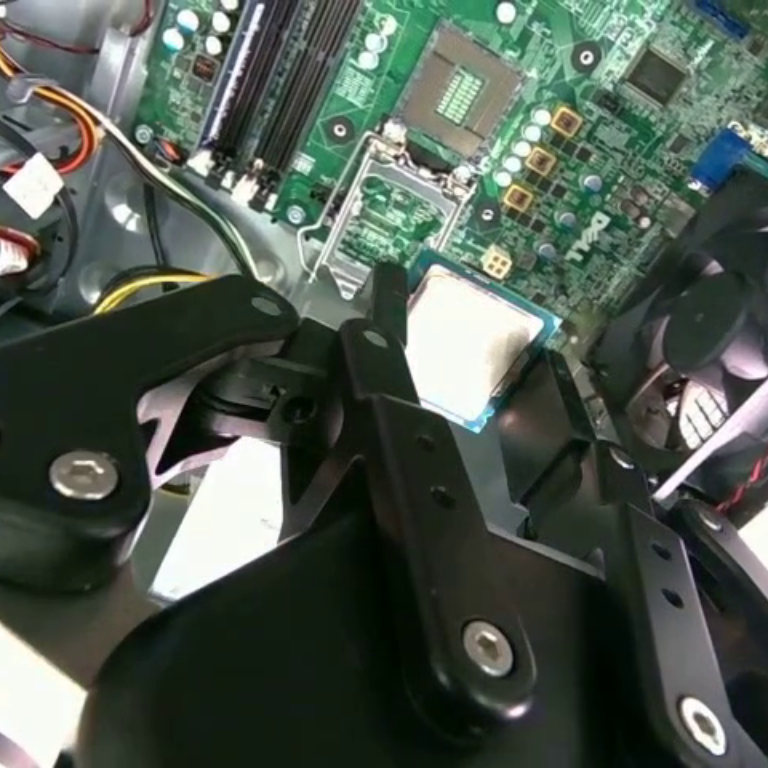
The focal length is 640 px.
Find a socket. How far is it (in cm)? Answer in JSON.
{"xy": [456, 80], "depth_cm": 25.9}
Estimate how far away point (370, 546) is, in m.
0.077
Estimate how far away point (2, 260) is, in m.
0.241
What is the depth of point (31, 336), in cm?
7.9
